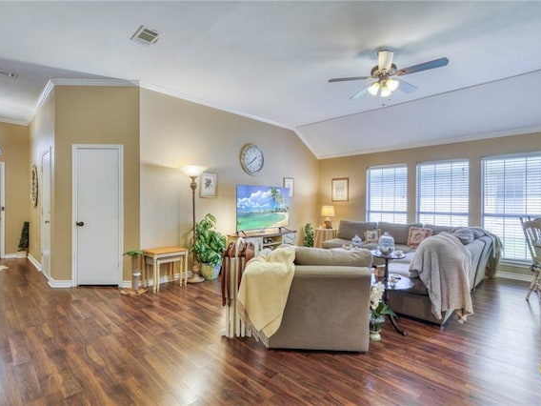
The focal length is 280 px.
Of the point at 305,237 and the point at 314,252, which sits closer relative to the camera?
the point at 314,252

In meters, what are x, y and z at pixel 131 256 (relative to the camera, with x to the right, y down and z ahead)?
(-2.03, 0.79, 4.16)

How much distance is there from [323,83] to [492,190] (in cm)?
373

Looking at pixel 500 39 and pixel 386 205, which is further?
pixel 386 205

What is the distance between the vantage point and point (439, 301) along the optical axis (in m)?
2.81

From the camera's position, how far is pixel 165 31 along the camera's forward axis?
294cm

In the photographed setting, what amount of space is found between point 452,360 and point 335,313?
1.03m

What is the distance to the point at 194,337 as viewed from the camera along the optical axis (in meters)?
2.71

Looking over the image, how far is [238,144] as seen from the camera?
18.5ft

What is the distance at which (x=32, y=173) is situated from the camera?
227 inches

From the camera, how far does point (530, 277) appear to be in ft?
15.4

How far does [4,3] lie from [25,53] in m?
1.05

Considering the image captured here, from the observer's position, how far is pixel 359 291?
235cm

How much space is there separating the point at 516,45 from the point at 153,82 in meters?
4.58

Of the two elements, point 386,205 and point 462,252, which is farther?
point 386,205

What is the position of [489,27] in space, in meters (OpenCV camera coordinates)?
(2.14, -1.72, 2.77)

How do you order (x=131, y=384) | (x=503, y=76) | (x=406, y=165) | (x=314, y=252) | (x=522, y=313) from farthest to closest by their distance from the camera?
(x=406, y=165), (x=503, y=76), (x=522, y=313), (x=314, y=252), (x=131, y=384)

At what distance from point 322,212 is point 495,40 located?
469 centimetres

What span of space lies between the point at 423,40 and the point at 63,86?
15.8 ft

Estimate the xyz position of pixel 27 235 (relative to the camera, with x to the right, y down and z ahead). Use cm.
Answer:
(-533, 72, 622)

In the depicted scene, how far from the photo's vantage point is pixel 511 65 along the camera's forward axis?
11.7ft

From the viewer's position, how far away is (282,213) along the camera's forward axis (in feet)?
21.0

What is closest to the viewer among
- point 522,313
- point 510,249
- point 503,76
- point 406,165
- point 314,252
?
point 314,252
